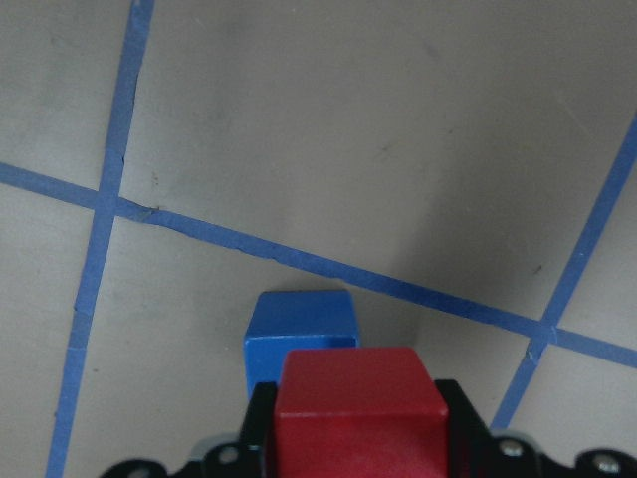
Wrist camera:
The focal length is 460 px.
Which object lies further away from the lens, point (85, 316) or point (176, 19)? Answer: Point (85, 316).
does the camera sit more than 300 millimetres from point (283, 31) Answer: No.
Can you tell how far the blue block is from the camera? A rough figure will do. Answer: 201 millimetres.
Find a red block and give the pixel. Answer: (358, 414)
